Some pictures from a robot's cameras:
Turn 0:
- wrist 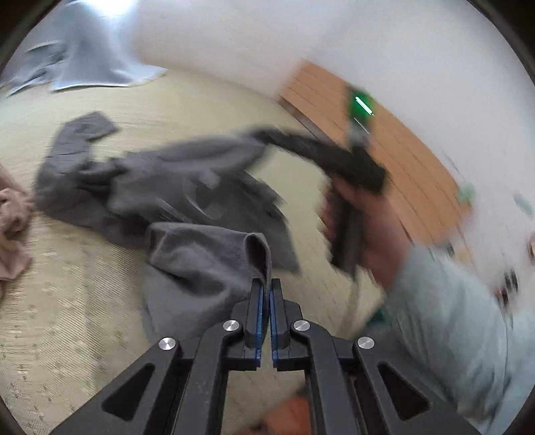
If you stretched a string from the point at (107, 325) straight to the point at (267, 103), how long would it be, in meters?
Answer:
approximately 1.369 meters
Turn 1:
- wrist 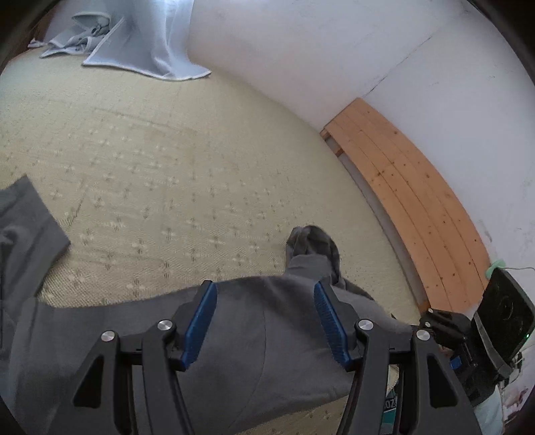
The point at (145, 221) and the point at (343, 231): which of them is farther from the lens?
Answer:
the point at (343, 231)
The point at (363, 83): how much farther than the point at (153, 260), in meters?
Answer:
approximately 0.882 meters
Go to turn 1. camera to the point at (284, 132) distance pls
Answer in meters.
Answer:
approximately 0.784 meters
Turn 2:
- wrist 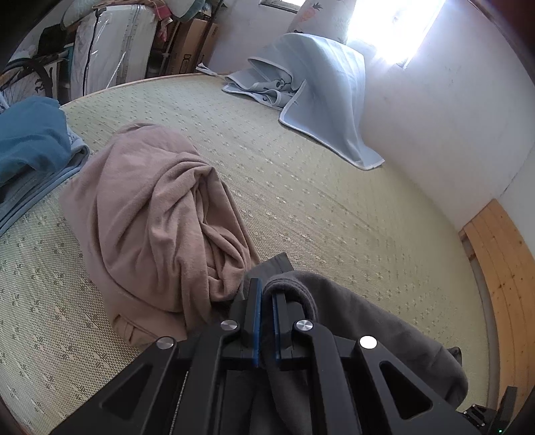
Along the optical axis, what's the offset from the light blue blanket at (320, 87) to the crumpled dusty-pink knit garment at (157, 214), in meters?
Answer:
approximately -0.514 meters
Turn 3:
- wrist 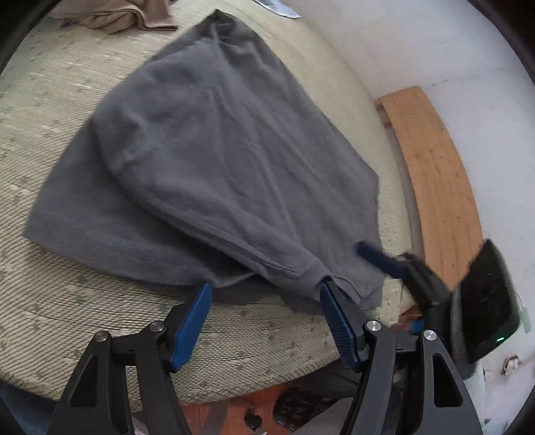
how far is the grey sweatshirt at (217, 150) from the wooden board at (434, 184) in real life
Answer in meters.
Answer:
approximately 1.286 meters
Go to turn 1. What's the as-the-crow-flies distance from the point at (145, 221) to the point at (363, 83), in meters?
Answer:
approximately 1.618 meters
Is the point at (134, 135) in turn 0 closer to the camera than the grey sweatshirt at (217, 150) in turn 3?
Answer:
no
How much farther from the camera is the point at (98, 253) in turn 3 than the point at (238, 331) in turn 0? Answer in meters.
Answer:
0.023 meters
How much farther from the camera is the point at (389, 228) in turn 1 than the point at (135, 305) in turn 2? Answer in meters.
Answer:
0.867 meters
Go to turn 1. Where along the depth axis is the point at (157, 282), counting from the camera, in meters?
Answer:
approximately 0.182 meters
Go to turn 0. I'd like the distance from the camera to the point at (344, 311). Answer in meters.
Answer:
approximately 0.371 meters
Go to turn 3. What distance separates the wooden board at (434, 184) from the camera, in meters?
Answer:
approximately 0.882 meters
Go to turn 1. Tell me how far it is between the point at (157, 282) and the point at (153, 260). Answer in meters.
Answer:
approximately 0.025 meters
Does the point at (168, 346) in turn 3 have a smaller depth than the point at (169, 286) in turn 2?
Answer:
yes
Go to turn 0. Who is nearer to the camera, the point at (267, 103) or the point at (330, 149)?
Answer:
the point at (330, 149)
